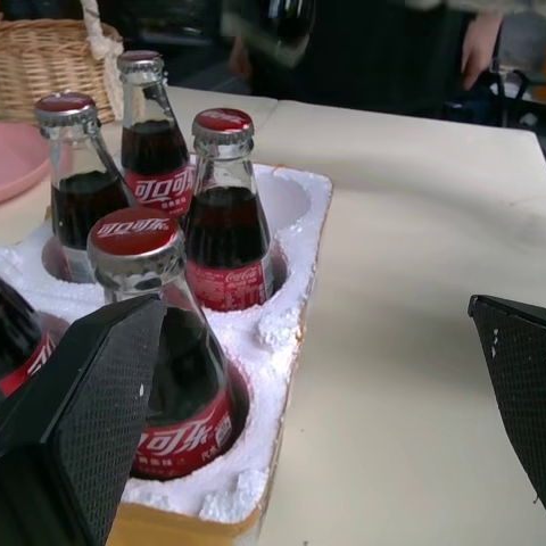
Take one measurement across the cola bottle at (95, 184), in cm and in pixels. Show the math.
Physical size: about 3.7 cm
Opposite edges: (51, 191), (123, 180)
Size in pixels = sqrt((123 - 51)^2 + (191 - 180)^2) = 73 px
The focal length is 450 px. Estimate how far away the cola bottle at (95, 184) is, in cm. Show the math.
Depth = focal length * physical size / size in pixels = 450 * 3.7 / 73 = 22.8 cm
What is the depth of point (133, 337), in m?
0.083
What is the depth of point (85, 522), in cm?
6.2
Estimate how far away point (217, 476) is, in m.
0.168
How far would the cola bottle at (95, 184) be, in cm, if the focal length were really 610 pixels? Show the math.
Depth = focal length * physical size / size in pixels = 610 * 3.7 / 73 = 30.9 cm
